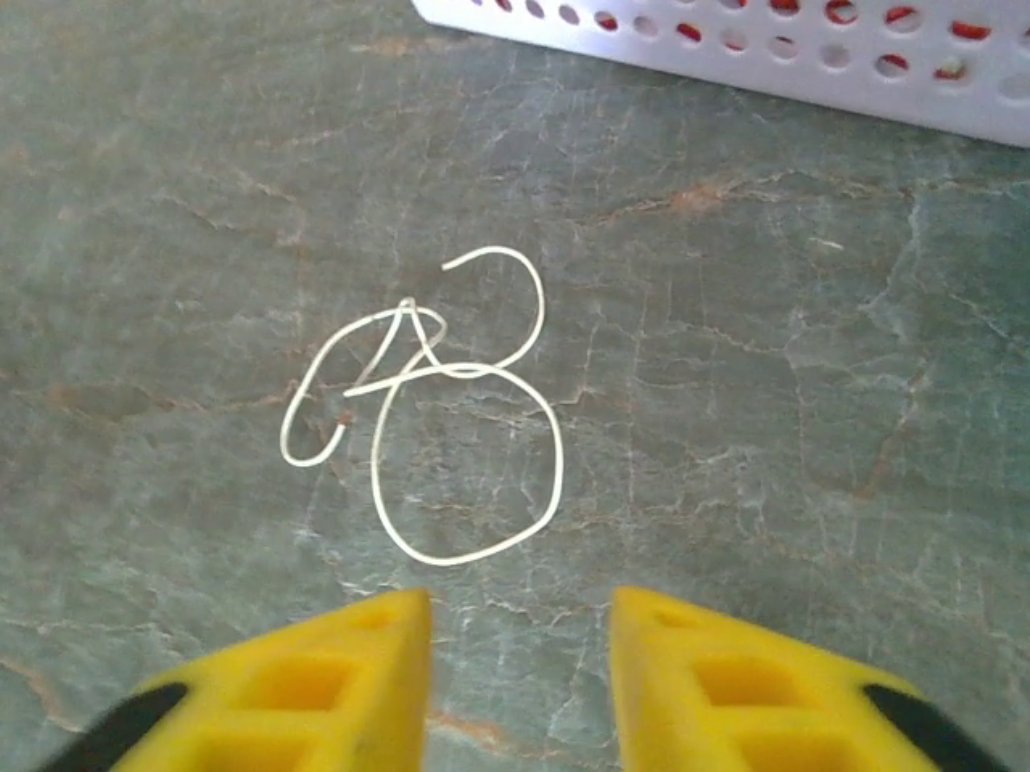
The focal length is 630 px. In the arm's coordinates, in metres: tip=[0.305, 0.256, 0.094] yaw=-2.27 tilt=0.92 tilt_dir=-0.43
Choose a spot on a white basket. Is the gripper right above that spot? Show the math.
White basket: pixel (924, 63)
Spot straight below the gripper: (623, 636)
Gap right in the image ~ 0.093 m
Gap up in the image ~ 0.135 m
Image right, in the arm's axes = (cos(yaw), sin(yaw)) = (cos(-2.27), sin(-2.27)) = (-0.644, -0.765)
Image up, in the arm's axes = (-sin(yaw), cos(yaw)) = (0.765, -0.644)
Move = gap right * image right + gap up * image up = 0.093 * (-0.644, -0.765) + 0.135 * (0.765, -0.644) = (0.043, -0.158) m
New position = tip + move = (0.305, 0.256) + (0.043, -0.158) = (0.348, 0.098) m
Length of the move = sqrt(0.043**2 + (-0.158)**2) = 0.164 m
Lined up (within 0.02 m)? 0.164 >= 0.02, so no
